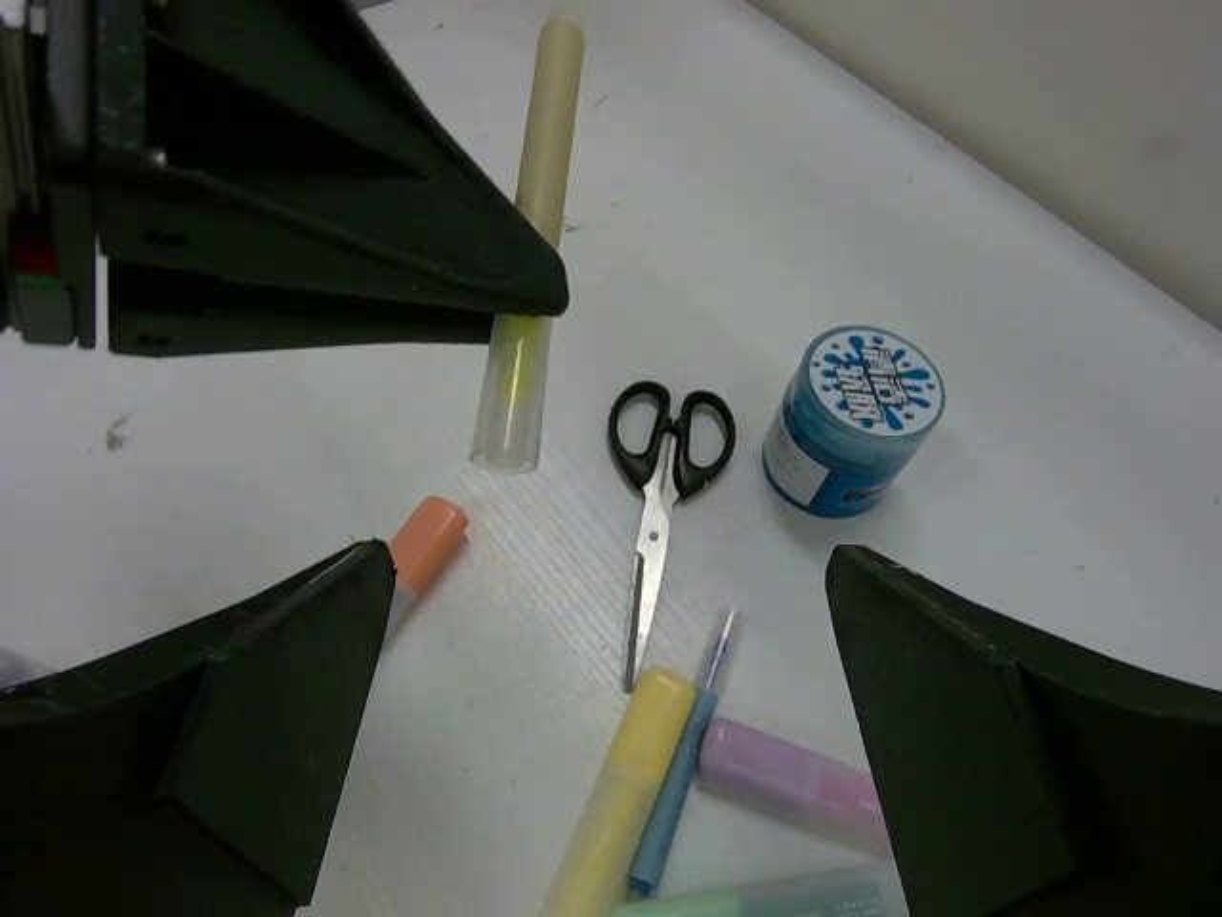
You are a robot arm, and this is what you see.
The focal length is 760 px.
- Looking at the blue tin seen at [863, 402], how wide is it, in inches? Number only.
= 2.3
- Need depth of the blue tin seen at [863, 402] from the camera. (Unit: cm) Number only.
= 32.0
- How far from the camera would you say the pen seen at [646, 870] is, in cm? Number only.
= 27.4
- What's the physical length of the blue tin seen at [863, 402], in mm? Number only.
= 90
